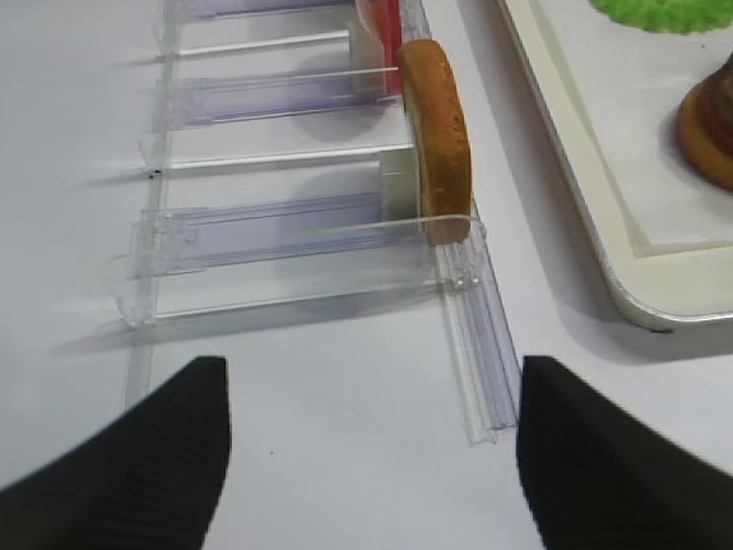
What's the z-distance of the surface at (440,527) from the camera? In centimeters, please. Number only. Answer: 29.1
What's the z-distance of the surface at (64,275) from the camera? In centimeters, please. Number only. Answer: 37.6
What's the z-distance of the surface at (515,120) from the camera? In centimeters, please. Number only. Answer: 42.6
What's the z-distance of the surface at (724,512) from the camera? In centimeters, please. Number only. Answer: 6.9
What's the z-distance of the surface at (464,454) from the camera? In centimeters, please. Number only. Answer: 30.7
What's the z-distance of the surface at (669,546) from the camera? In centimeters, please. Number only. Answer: 6.8
